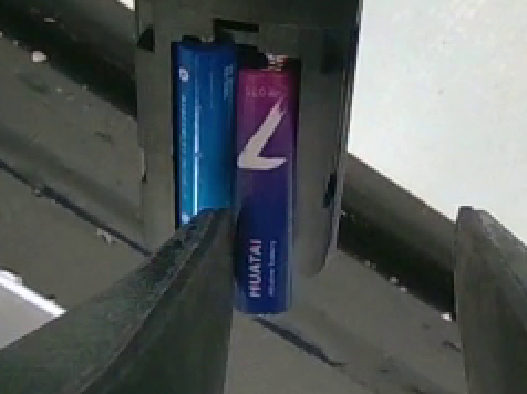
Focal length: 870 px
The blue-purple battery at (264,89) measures 1 cm across.
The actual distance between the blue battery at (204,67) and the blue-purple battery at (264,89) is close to 1 cm.
